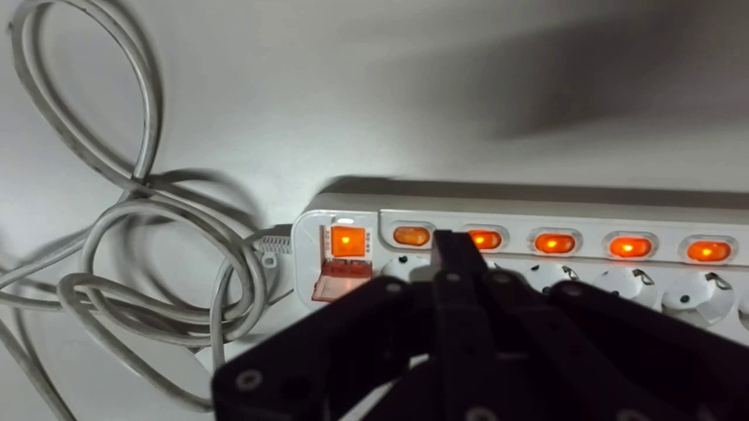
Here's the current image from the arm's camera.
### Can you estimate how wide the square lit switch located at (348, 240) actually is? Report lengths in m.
0.022 metres

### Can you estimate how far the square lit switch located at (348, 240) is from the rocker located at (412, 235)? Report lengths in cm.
4.0 centimetres

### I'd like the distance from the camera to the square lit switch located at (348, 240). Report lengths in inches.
10.6 inches

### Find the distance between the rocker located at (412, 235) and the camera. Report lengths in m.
0.261 metres

